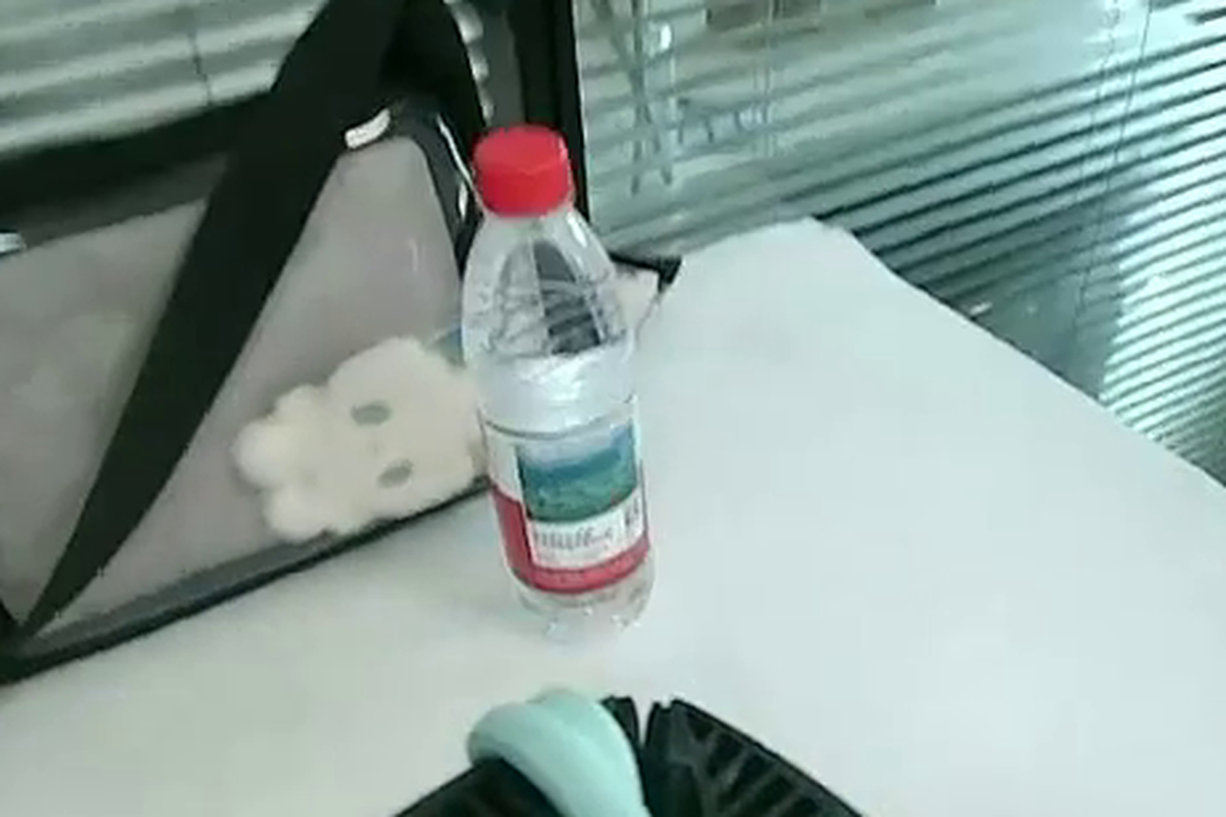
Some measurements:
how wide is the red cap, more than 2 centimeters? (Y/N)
Y

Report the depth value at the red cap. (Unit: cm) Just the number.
38.7

